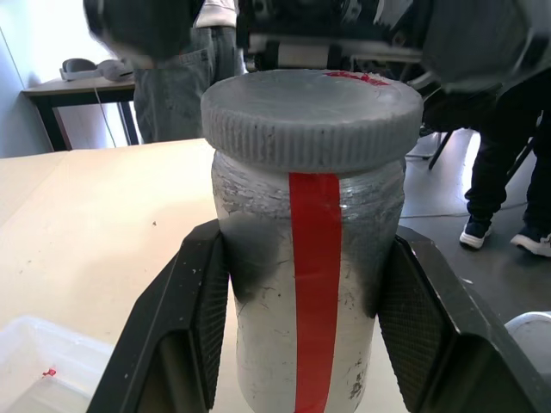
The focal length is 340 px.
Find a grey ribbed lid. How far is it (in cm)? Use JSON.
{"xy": [297, 120], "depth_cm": 5.9}
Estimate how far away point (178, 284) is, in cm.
6.8
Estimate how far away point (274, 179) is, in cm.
6.5
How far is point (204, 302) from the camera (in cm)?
6.6
